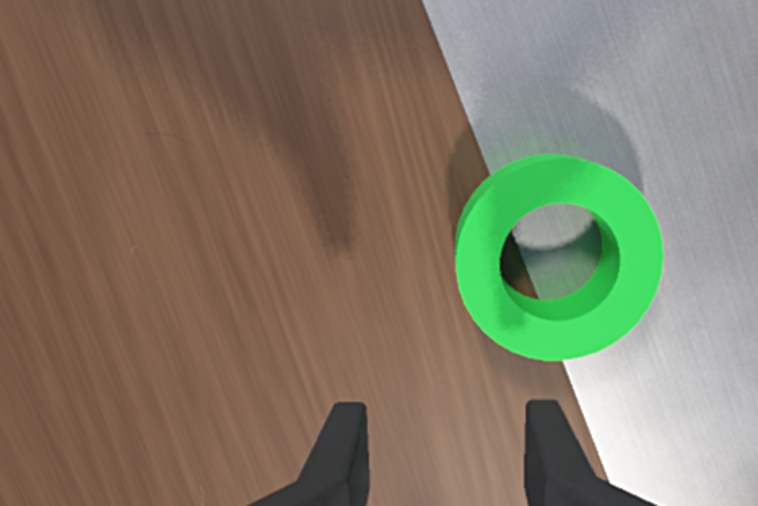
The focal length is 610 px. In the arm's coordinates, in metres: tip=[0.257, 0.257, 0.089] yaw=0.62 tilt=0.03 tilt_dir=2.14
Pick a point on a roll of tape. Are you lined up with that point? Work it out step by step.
Roll of tape: pixel (591, 303)
Spot straight below the gripper: (445, 355)
Error right in the picture ≈ 0.040 m
Error up in the picture ≈ 0.022 m
Picture right, in the arm's axes = (cos(yaw), sin(yaw)) = (cos(0.62), sin(0.62)) = (0.814, 0.581)
Picture up, in the arm's axes = (-sin(yaw), cos(yaw)) = (-0.581, 0.814)
Move = error right · picture right + error up · picture up = 0.040 · (0.814, 0.581) + 0.022 · (-0.581, 0.814) = (0.020, 0.041) m
New position = tip + move = (0.257, 0.257) + (0.020, 0.041) = (0.277, 0.298) m
Length of the move = √(0.020² + 0.041²) = 0.046 m
Lined up (within 0.02 m)? 0.046 ≥ 0.02, so no
